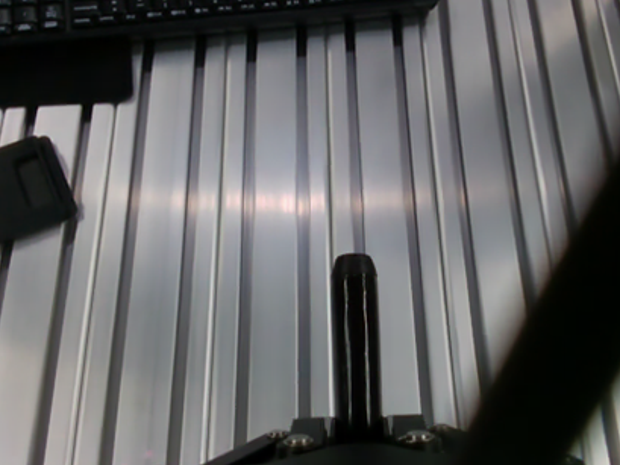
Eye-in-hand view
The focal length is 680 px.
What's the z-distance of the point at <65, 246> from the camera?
48.9 cm
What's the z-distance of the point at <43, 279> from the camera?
47.6 cm
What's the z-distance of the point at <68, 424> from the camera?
43.3 cm
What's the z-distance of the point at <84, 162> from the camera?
51.9 cm
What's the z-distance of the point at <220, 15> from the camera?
55.3 cm
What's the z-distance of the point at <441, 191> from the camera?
51.0 cm
